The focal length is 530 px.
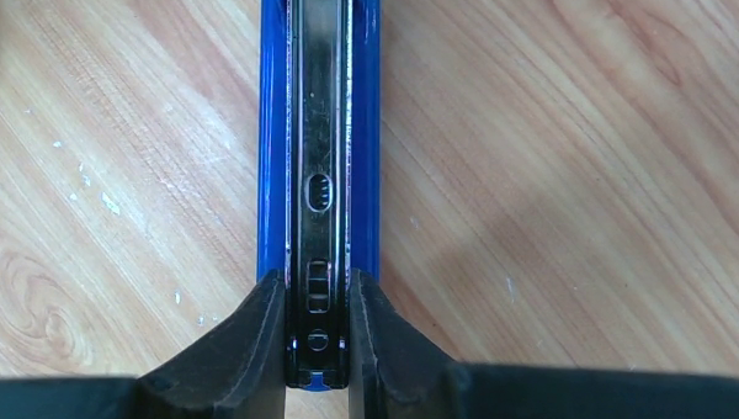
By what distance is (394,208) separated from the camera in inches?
6.28

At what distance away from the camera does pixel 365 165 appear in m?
0.142

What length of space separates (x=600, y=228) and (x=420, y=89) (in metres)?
0.064

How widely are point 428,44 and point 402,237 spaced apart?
56 mm

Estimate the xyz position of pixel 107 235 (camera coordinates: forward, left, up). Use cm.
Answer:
(16.7, 8.7, -0.9)

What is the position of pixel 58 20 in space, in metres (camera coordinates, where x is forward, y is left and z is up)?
(0.162, 0.101, 0.062)

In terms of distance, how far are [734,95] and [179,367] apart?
155 mm

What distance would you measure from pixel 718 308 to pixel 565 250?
44mm

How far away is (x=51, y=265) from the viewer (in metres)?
0.169

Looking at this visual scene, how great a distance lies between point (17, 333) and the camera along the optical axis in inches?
6.79

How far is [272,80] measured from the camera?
0.457ft

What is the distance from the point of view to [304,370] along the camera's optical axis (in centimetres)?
13.4

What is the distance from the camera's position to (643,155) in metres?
0.154

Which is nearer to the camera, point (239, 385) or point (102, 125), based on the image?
point (239, 385)

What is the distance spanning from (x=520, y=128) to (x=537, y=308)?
0.172 ft

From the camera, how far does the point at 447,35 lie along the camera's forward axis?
0.507 feet

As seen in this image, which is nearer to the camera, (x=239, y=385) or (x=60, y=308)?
(x=239, y=385)

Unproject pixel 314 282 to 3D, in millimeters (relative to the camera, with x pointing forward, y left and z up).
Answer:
(134, 14, -19)

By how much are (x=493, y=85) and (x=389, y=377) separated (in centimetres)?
10.3

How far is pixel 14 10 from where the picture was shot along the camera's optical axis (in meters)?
0.163

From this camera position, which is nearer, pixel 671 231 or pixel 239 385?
pixel 239 385
